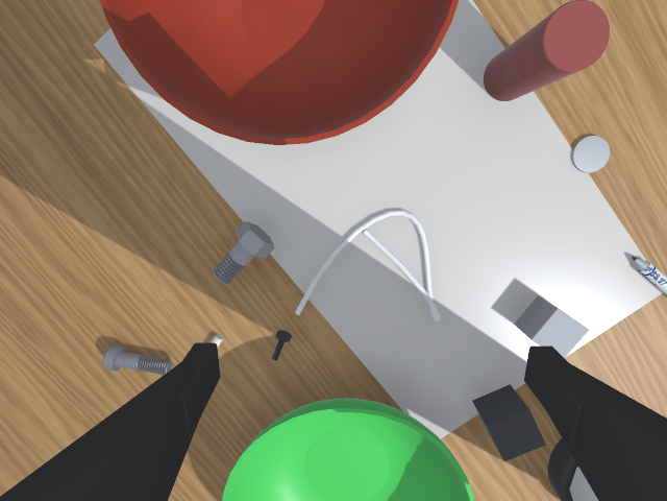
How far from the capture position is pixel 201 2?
0.796 ft

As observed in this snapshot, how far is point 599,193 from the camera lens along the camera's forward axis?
27.5cm

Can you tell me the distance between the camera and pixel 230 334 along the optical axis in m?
0.31

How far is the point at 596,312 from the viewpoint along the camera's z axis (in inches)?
11.54

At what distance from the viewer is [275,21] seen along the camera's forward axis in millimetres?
255

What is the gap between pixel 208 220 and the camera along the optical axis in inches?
11.34

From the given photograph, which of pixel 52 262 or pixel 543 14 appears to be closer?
pixel 543 14

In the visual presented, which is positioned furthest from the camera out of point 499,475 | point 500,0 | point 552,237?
point 499,475

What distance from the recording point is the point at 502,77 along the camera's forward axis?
23.4 cm

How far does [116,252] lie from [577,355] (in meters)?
0.37

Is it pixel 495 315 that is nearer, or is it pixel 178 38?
pixel 178 38

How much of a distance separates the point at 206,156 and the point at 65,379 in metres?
0.22

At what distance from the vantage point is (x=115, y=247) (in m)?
0.29

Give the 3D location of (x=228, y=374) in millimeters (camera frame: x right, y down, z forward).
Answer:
(-86, 101, 313)

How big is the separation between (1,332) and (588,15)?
0.45 m

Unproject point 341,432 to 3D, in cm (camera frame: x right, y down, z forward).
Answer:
(0.6, 15.0, 31.5)

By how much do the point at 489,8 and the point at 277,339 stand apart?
0.28m
